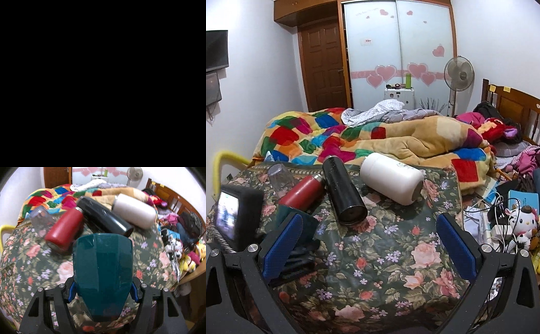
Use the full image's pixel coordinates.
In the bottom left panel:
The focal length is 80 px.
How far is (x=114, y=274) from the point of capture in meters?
0.065

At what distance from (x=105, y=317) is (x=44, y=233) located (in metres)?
0.269

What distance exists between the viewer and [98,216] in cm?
17.6

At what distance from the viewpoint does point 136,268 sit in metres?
0.170

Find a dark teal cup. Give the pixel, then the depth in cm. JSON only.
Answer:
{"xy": [103, 269], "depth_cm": 6.4}

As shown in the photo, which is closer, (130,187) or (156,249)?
(156,249)

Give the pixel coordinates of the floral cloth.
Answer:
[32,269]

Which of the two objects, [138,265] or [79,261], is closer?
[79,261]

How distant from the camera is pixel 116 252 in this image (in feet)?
0.217

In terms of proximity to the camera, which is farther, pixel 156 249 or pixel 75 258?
pixel 156 249

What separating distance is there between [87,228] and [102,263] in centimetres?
17.2

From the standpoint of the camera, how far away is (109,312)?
0.216 feet

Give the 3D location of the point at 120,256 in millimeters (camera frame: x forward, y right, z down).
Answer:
(68, 15, 6)

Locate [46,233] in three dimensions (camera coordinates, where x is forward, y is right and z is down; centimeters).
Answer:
(20.2, -18.3, -5.3)

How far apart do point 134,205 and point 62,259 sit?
0.240 m

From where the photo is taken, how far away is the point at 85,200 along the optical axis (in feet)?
0.661

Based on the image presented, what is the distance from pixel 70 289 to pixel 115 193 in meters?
0.679

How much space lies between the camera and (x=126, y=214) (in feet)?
0.698

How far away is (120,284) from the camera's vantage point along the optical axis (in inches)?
2.62
